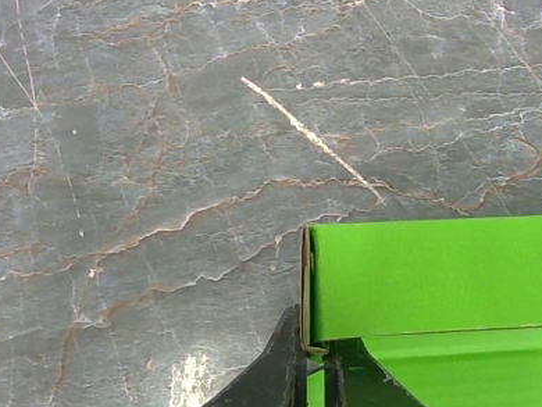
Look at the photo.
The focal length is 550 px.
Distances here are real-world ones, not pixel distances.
direct distance point <441, 216>–point <3, 260>:
5.9 inches
point <156, 406>-to-point <20, 29> depth gap:
1.7 inches
range to point <11, 28>:
8.6 inches
point <441, 216> distance from lens:
7.4 inches
depth reading for point <527, 354>:
6.6 inches
point <264, 210> depth value:
7.5 inches
